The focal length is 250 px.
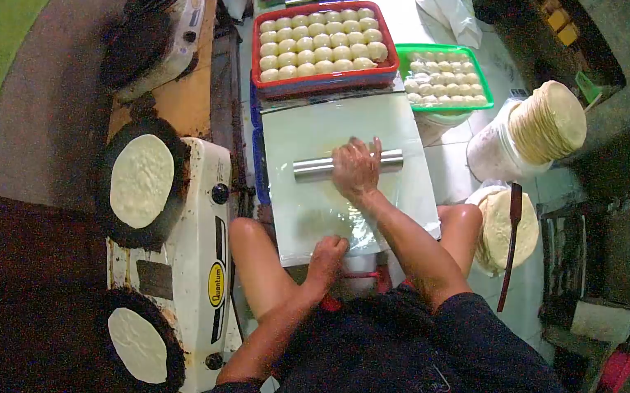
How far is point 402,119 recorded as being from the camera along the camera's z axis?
0.620 metres

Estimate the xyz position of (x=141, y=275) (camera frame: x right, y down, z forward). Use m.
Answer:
(-0.453, 0.207, 0.526)

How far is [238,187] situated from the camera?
1003 mm

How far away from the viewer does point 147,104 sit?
0.635 m

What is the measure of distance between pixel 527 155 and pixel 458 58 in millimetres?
424

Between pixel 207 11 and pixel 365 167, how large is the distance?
76.5 centimetres

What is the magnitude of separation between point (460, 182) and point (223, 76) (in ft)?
3.993

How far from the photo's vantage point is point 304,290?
46.9cm

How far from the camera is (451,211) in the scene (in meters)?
0.570

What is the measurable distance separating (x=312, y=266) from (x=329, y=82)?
41.9 cm

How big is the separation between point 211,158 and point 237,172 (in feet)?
1.492

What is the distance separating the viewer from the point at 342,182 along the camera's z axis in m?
0.538

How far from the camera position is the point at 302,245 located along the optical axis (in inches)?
23.40

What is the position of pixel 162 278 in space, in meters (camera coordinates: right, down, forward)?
(-0.377, 0.204, 0.521)

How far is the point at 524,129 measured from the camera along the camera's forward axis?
24.05 inches

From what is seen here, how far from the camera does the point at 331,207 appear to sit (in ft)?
1.970

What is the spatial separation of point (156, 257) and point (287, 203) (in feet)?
1.205

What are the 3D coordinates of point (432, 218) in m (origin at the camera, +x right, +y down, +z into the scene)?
(0.281, 0.053, 0.558)
